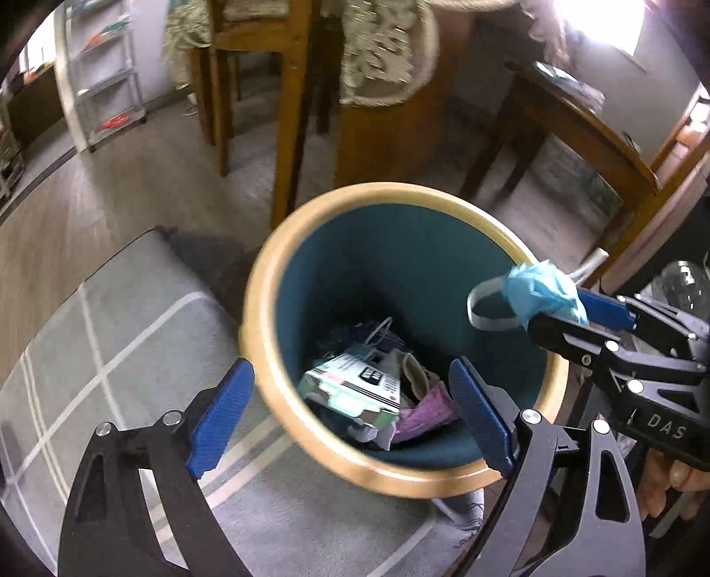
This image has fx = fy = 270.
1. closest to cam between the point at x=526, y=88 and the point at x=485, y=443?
The point at x=485, y=443.
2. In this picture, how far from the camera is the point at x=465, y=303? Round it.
31 cm.
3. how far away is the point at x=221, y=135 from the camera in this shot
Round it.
54 cm.
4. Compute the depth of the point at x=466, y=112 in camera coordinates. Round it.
117 cm.
